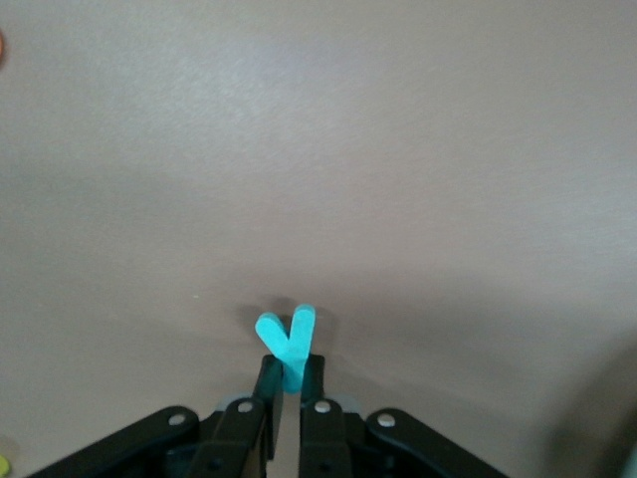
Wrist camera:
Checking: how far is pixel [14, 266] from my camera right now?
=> 6.8 inches
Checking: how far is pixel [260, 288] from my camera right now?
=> 6.6 inches
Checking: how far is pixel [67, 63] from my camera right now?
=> 6.4 inches
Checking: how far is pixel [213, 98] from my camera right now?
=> 6.4 inches
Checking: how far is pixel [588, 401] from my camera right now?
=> 6.5 inches
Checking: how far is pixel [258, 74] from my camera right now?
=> 6.3 inches
